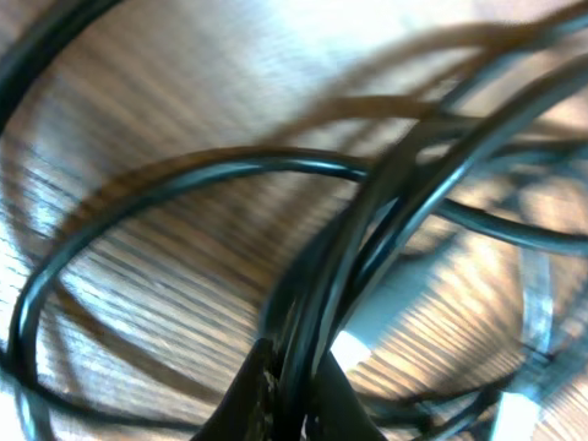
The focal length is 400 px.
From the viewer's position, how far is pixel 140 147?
0.245 ft

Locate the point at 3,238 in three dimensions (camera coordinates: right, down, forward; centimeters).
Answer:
(-5.5, 0.3, 7.6)

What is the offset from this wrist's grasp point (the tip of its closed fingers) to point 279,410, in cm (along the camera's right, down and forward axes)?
(-0.3, 0.4, -1.7)

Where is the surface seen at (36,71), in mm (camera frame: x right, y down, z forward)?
(-42, -24, 64)

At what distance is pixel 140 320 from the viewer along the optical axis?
0.306ft

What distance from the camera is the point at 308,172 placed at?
3.42 inches

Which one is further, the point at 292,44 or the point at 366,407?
the point at 366,407

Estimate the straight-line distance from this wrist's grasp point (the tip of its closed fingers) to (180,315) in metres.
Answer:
0.030

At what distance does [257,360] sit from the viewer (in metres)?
0.080

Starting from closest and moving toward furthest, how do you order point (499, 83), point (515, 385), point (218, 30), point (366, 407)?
point (218, 30)
point (499, 83)
point (366, 407)
point (515, 385)

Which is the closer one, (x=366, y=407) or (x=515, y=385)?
(x=366, y=407)

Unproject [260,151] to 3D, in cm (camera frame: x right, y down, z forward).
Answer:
(-0.7, -1.4, 8.2)

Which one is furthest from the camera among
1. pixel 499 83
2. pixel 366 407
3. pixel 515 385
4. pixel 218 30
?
pixel 515 385

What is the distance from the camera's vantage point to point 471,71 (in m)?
0.086

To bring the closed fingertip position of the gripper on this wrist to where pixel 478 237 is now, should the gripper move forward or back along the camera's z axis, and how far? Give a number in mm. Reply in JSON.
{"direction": "forward", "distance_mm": 17}

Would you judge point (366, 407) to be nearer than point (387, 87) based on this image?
No

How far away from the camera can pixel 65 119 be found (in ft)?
0.226

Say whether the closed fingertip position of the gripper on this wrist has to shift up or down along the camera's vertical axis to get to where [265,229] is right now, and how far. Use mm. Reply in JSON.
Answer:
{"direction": "up", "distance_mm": 32}

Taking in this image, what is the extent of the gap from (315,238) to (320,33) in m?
0.045

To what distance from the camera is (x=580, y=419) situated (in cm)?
19.8

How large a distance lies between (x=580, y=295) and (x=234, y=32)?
0.491 ft

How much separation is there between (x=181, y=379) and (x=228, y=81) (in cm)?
7.8

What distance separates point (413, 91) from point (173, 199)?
0.055 m

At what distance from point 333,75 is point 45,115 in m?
0.052

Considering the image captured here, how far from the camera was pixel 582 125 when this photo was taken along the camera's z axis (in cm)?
10.4

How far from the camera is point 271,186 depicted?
8.6 centimetres

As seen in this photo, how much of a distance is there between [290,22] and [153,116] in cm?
3.0
